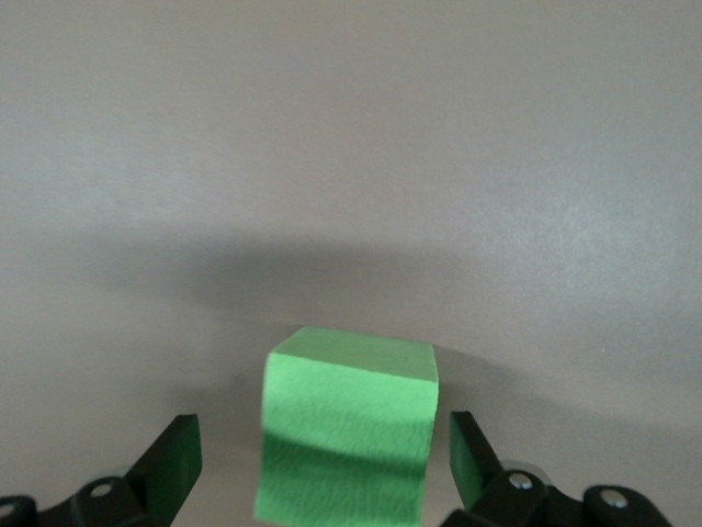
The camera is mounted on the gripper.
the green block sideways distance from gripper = 9 mm to the right
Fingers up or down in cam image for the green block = Up
